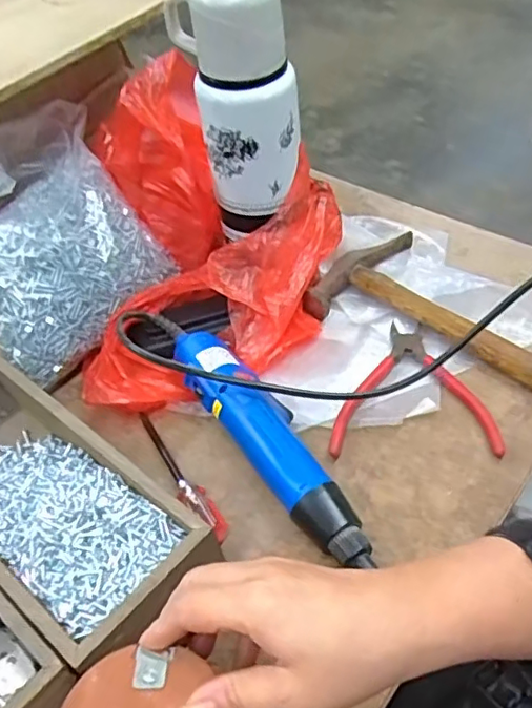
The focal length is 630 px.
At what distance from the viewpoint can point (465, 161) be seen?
2232mm

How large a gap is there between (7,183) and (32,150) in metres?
0.052

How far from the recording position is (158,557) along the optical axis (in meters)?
0.361

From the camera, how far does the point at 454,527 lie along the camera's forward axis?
0.418 m

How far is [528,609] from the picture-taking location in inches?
9.91

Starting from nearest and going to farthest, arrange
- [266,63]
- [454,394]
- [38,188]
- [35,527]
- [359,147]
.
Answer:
[35,527], [266,63], [454,394], [38,188], [359,147]

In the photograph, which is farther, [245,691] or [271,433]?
[271,433]

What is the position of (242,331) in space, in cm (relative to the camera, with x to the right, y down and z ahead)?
(-2.0, -1.9, 53.1)

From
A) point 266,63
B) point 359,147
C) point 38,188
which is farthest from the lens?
point 359,147

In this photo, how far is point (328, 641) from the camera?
241 mm

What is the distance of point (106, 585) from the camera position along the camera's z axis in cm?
35.8

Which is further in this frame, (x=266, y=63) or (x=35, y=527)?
(x=266, y=63)

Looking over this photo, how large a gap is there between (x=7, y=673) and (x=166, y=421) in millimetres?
214

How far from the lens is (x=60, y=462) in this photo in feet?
1.413

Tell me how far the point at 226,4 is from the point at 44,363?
0.972 ft

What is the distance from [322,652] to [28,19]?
1.826 ft

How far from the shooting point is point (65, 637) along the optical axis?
1.068 feet

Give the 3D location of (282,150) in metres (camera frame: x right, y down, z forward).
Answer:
(0.013, -0.150, 0.476)

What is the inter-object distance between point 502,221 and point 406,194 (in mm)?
341

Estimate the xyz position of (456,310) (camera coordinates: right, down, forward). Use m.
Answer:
(0.170, -0.039, 0.554)

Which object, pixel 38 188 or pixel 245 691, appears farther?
pixel 38 188

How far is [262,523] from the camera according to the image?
435 mm

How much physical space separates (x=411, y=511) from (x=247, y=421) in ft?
0.436
